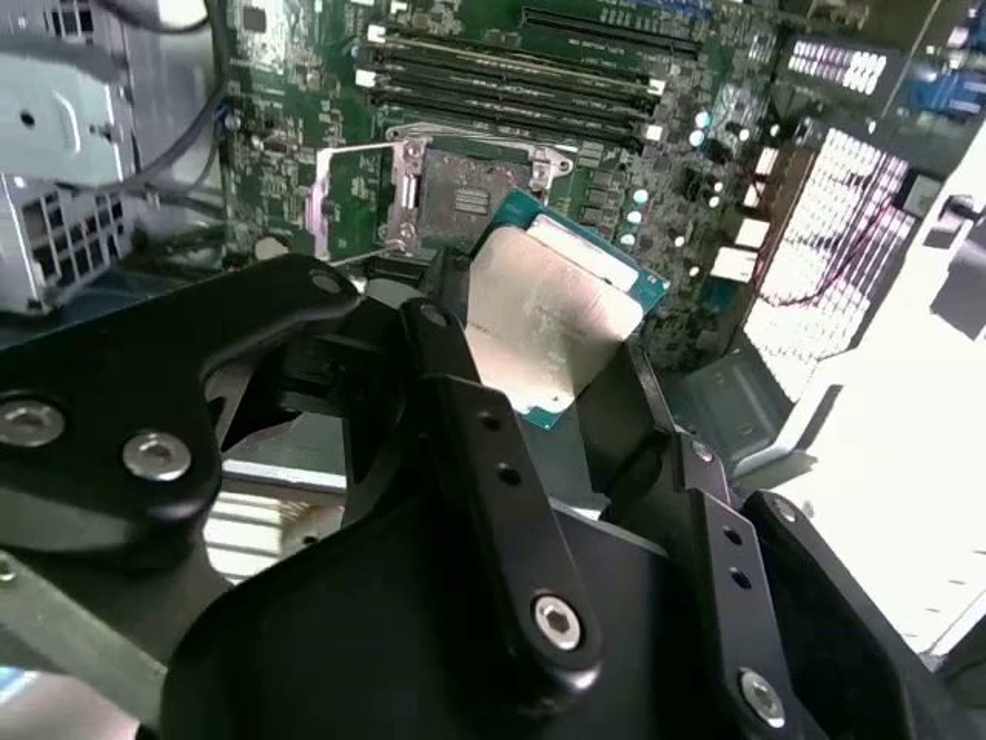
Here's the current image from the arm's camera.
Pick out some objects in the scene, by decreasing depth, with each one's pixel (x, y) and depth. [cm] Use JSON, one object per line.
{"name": "black cable", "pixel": [147, 250], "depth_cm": 38.0}
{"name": "black cable", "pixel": [214, 211], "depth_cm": 37.0}
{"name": "black cable", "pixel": [173, 188], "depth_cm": 36.5}
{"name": "green computer motherboard", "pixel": [364, 127], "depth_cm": 33.0}
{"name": "black RAM module", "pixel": [470, 111], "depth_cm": 32.2}
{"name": "black RAM module", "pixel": [419, 77], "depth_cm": 31.3}
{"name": "black RAM module", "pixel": [598, 77], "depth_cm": 31.1}
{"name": "black RAM module", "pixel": [496, 70], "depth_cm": 31.1}
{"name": "black cable", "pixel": [147, 174], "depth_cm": 28.1}
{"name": "silver metal computer case", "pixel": [67, 116], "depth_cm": 25.1}

